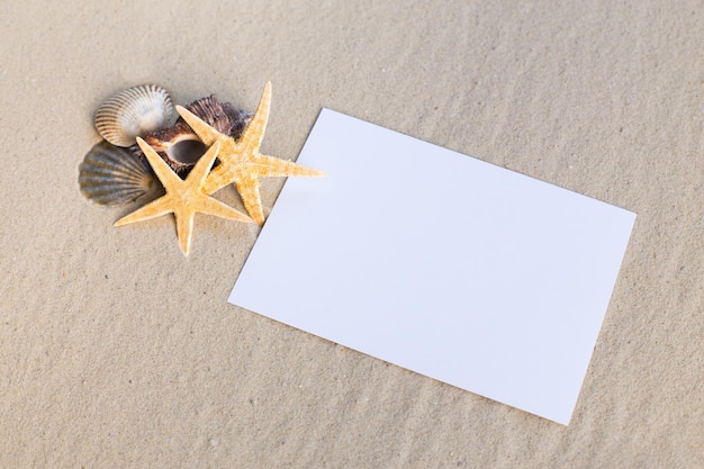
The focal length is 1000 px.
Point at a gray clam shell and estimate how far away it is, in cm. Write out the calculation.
Location: (114, 176)
Edge pixels: (79, 168), (159, 186)
Size in the image = √((159 − 79)² + (186 − 168)²) = 82 px
Real size ≈ 3.7 cm
Distance from the camera = focal length × real size / size in the image = 1000 × 3.7 / 82 = 45.1 cm
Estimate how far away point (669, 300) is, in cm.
43.3
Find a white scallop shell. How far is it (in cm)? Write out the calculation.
Location: (134, 114)
Edge pixels: (98, 129), (170, 98)
Size in the image = √((170 − 98)² + (129 − 98)²) = 78 px
Real size ≈ 3.5 cm
Distance from the camera = focal length × real size / size in the image = 1000 × 3.5 / 78 = 44.9 cm
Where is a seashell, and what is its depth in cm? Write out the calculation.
Location: (188, 141)
Edge pixels: (141, 156), (243, 110)
Size in the image = √((243 − 141)² + (156 − 110)²) = 112 px
Real size ≈ 5.0 cm
Distance from the camera = focal length × real size / size in the image = 1000 × 5.0 / 112 = 44.6 cm
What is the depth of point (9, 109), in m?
0.463
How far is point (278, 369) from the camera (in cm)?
42.8
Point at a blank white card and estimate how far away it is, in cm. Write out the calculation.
Location: (439, 264)
Edge pixels: (270, 214), (601, 315)
Size in the image = √((601 − 270)² + (315 − 214)²) = 346 px
Real size ≈ 15.3 cm
Distance from the camera = focal length × real size / size in the image = 1000 × 15.3 / 346 = 44.2 cm
